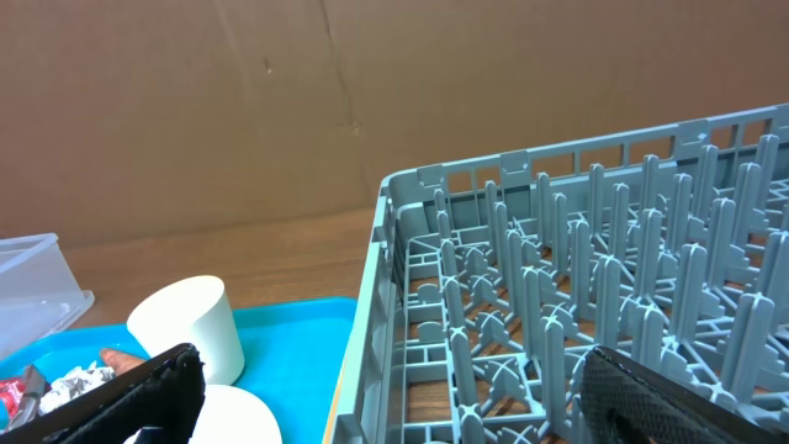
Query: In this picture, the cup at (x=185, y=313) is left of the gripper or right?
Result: Left.
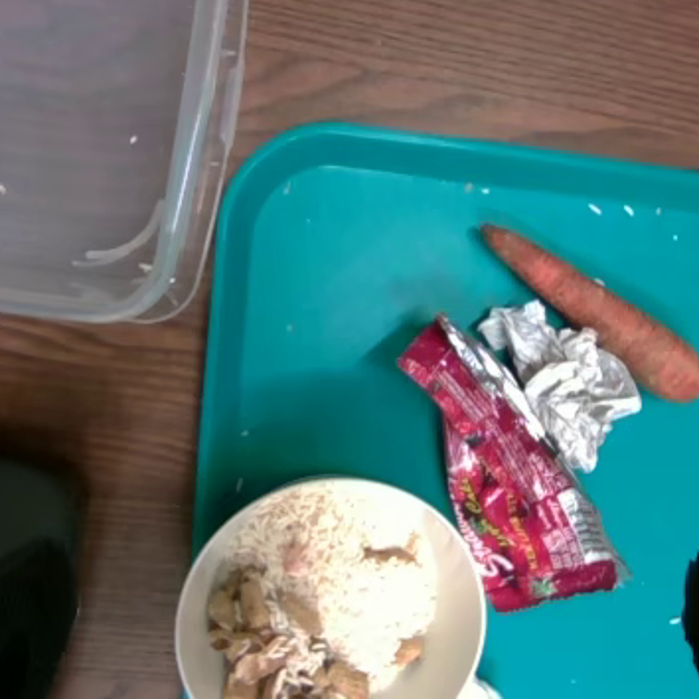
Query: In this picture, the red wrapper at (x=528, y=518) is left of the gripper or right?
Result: Right.
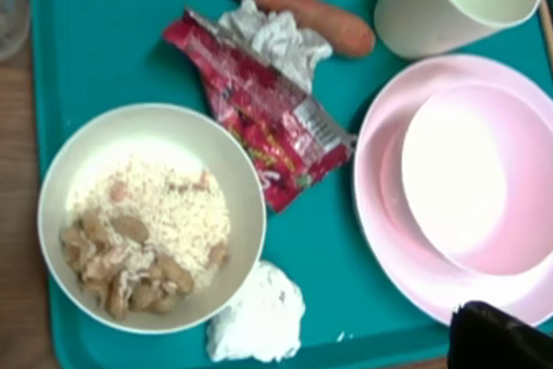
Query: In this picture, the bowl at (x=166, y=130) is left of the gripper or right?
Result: Left.
